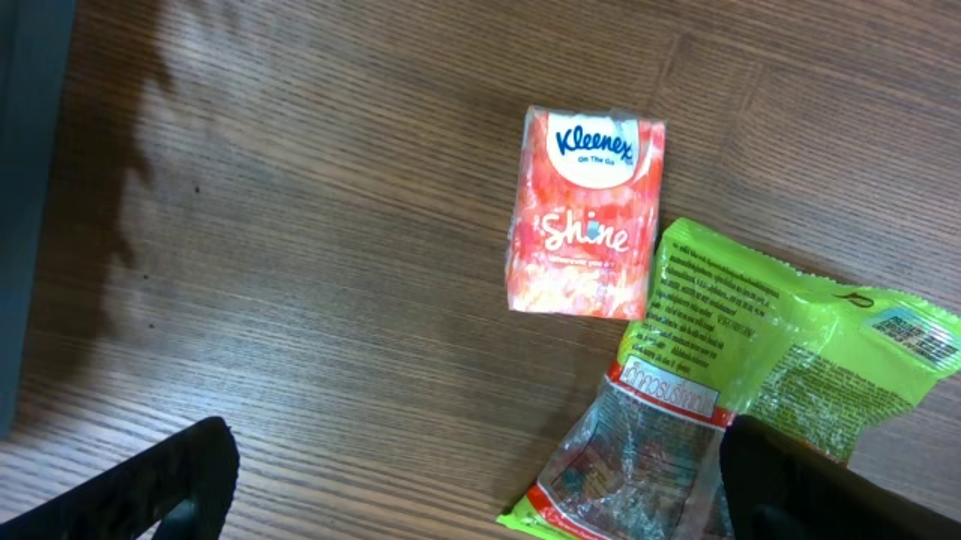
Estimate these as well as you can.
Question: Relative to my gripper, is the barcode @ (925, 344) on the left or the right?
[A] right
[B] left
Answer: A

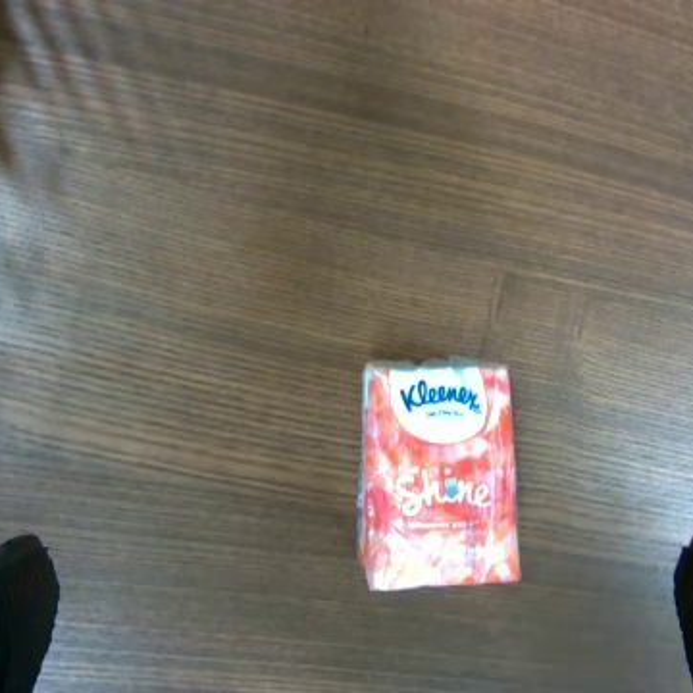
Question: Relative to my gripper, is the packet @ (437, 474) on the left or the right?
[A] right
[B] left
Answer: A

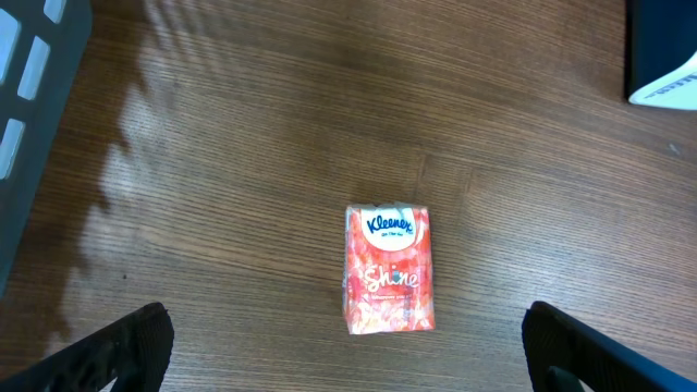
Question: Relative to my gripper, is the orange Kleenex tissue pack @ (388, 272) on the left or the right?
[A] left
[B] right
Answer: B

